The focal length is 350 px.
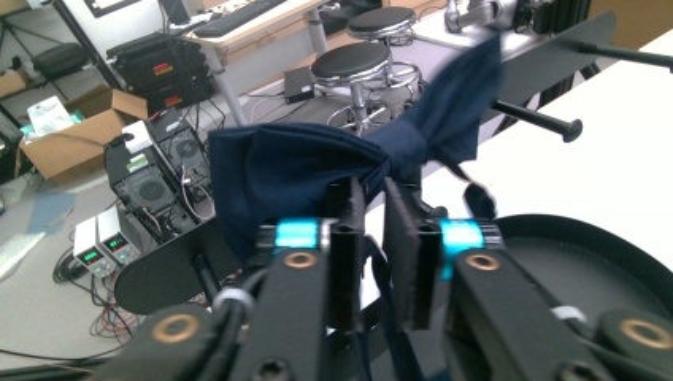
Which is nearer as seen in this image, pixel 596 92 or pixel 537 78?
pixel 537 78

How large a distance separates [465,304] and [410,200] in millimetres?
35

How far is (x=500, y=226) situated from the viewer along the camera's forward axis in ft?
0.953

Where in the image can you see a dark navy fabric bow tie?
[318,170]

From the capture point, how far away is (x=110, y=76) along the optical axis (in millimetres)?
2299

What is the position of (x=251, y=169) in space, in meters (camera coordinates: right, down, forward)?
(-0.025, -0.006, 0.099)

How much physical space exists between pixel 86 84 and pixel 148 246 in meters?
1.588

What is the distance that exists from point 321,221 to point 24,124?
3055 mm

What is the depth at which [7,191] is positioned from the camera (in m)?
2.192

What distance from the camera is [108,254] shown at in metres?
1.325

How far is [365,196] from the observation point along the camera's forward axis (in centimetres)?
10.8

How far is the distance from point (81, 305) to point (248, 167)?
1.619 metres

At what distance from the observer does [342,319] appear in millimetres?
81

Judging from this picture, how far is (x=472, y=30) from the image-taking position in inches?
90.70

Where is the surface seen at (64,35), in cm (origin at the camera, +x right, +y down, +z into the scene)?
(-182.6, -103.8, 229.0)

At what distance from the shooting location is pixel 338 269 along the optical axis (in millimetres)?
79

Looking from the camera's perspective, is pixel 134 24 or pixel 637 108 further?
pixel 134 24

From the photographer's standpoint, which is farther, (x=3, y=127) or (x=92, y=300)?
(x=3, y=127)
